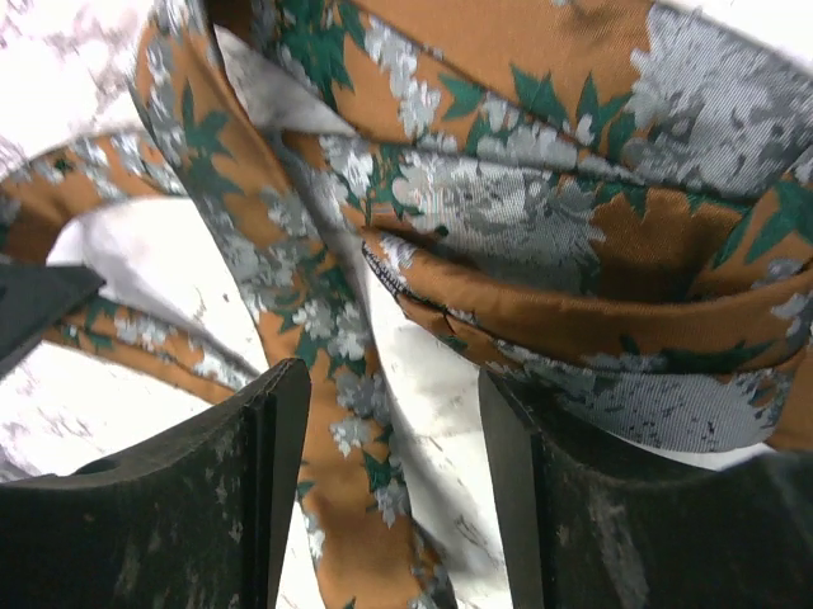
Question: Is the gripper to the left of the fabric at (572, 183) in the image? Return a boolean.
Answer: true

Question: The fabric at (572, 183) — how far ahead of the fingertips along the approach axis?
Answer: 7 millimeters

